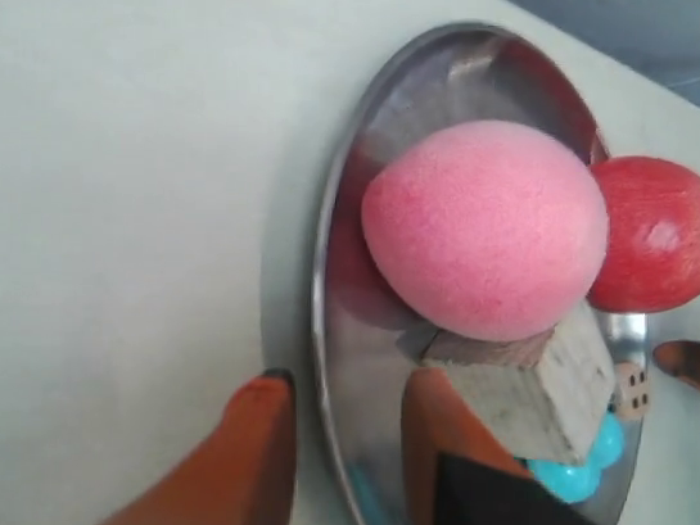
Depth-wise, which is further back, the point at [590, 149] or the point at [681, 53]? Tell me briefly.
=> Farther: the point at [681, 53]
Let me know how far beyond the point at [283, 461] the point at [640, 435] sits along the viewing direction. Roughly is fine. Tell me briefly.
=> by 258 millimetres
distance from camera to the point at [310, 22]? Roughly is fine. Tell me briefly.
=> Depth: 225 millimetres.
Could you estimate how far the point at [251, 324] is from the camera? Roughly is fine. Answer in a sentence.
=> I'd estimate 194 millimetres.
what is distance between the point at [283, 461] and the point at [640, 435]
Roughly is fine. Tell me briefly.
=> About 318 millimetres apart.
If I drew a straight line from the point at [251, 324] to the point at [681, 53], how long would it be? Roughly is fine. Tell me briefly.
=> ~660 millimetres
Please verify whether the lens is less than 300 millimetres from the point at [491, 194]. True or false?
=> True.
